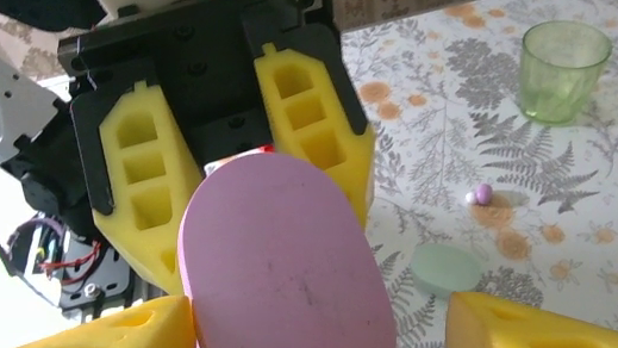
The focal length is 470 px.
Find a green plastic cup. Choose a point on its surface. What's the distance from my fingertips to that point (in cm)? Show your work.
Where the fingertips would meet: at (322, 316), depth ≈ 9.3 cm
Green plastic cup: at (566, 55), depth ≈ 49.6 cm
Forward = object depth - fingertip depth = 49.6 - 9.3 = 40.3 cm
Right of the fingertips ≈ 26.7 cm
Down from the fingertips ≈ -12.5 cm
Straight-line distance = √(forward² + right² + down²) = √(40.3² + 26.7² + (-12.5)²) = 49.9 cm
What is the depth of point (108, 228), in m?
0.120
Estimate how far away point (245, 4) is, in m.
0.151
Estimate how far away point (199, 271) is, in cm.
9.0
